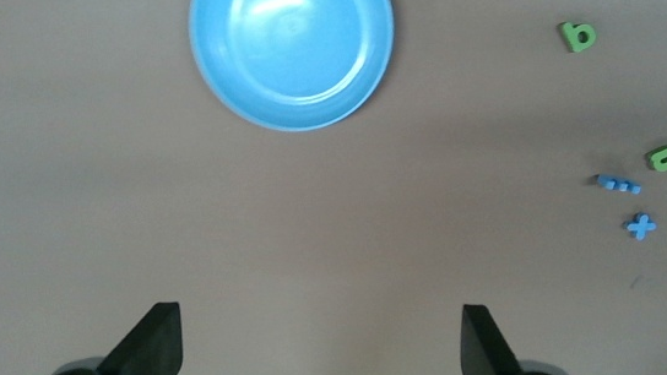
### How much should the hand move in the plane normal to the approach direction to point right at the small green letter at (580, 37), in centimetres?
Right: 23.9 centimetres and up: 14.9 centimetres

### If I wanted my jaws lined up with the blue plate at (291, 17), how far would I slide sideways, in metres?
Left: 0.051 metres

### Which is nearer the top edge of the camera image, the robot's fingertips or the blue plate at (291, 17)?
The blue plate at (291, 17)

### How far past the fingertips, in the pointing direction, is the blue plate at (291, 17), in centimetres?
33.1 centimetres

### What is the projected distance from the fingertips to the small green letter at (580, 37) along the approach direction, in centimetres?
32.2 centimetres

